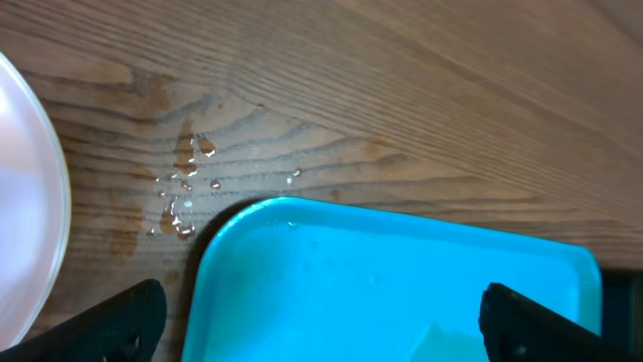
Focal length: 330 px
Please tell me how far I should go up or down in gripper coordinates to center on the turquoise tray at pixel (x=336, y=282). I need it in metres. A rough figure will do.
0.08 down
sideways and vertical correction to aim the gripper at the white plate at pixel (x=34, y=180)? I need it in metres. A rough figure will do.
0.12 to the left; 0.01 up
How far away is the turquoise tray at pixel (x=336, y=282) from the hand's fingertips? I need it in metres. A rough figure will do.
0.12
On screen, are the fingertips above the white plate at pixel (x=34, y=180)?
no
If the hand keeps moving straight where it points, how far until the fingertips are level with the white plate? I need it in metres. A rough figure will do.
0.05
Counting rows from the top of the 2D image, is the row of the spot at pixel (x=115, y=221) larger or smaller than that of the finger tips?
smaller
